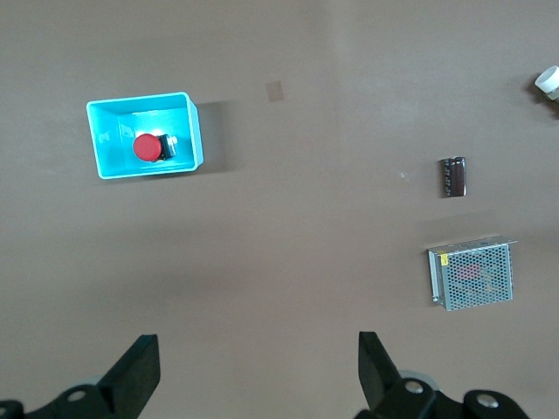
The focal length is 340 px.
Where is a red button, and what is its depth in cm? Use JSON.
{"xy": [148, 148], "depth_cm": 47.0}
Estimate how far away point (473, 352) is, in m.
0.609
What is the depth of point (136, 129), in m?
0.545
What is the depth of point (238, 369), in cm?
61.7
